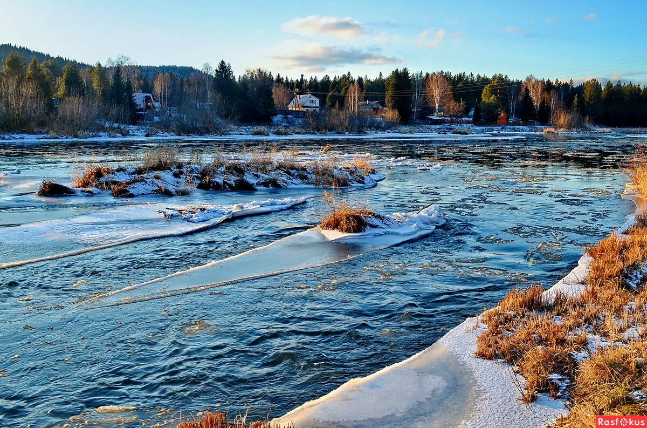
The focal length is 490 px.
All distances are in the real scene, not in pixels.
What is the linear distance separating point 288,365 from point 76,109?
165 ft

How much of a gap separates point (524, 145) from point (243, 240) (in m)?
41.3

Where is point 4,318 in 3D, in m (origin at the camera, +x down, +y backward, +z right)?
(1.29, -6.11, -3.95)

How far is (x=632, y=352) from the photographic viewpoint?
4129 millimetres

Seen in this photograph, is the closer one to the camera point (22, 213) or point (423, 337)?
point (423, 337)

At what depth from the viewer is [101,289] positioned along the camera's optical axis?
7227 mm

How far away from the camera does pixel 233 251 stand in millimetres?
9602

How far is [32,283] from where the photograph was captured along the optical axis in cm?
742

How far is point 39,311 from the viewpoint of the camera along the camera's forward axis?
20.8 ft

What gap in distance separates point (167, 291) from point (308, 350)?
275 cm

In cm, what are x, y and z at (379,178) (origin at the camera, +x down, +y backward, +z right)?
(-156, -2161, 244)

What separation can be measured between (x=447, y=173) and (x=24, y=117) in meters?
42.6

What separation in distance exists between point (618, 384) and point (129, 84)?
70.8 metres

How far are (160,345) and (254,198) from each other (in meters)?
10.9

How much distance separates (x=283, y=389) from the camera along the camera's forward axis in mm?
4648

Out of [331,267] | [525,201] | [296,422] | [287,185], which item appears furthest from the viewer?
[287,185]

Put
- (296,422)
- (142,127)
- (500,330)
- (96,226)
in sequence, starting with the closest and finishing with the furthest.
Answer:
(296,422)
(500,330)
(96,226)
(142,127)

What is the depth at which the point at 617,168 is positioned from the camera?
25.6 m

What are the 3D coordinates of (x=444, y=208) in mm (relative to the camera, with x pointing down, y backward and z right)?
(-171, -14203, 3470)

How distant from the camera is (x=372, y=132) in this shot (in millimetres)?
63094

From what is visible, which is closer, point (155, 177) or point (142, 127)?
point (155, 177)

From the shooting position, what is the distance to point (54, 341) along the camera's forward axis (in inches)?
216
